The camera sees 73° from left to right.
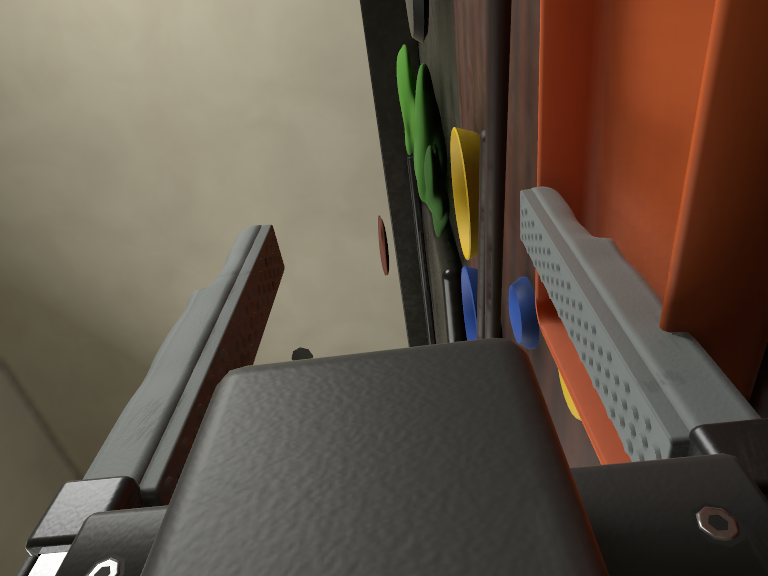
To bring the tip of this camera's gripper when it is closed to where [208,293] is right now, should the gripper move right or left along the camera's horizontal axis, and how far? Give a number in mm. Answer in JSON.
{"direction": "left", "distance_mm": 49}

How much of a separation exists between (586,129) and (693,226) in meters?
0.088

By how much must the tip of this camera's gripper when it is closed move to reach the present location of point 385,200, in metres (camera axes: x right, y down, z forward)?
(0.002, -0.370, 2.126)

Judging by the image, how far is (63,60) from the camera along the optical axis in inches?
78.18

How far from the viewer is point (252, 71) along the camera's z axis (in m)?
2.011

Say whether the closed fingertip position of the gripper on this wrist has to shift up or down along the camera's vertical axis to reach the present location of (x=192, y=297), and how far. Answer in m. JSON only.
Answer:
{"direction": "down", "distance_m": 0.021}

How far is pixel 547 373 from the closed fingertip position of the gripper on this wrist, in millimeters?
161

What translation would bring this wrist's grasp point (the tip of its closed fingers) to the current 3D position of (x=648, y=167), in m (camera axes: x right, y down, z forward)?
(0.064, -0.012, -0.034)

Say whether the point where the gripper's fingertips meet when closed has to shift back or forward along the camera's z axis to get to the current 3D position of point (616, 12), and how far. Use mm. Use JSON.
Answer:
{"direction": "back", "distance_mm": 27}

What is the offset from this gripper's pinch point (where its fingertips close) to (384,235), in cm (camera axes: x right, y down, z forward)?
(-0.3, -13.6, 135.9)

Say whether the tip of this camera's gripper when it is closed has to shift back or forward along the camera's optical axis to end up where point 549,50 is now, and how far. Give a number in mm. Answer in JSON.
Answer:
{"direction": "back", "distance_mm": 18}

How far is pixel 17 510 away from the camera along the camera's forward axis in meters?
2.744

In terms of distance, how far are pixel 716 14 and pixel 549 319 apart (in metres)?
0.135

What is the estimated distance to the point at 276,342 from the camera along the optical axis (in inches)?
106.33

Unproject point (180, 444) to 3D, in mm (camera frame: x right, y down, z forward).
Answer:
(-36, 28, 91)

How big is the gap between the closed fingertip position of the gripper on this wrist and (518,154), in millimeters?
155

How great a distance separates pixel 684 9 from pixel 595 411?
0.105 m

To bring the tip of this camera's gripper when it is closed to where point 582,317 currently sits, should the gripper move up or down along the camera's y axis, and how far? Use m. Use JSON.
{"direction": "down", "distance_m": 0.025}

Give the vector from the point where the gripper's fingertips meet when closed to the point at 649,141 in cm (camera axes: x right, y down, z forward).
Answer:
(6.3, -1.8, -3.7)

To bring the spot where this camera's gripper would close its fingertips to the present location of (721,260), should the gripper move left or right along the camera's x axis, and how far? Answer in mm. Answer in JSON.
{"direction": "right", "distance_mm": 52}
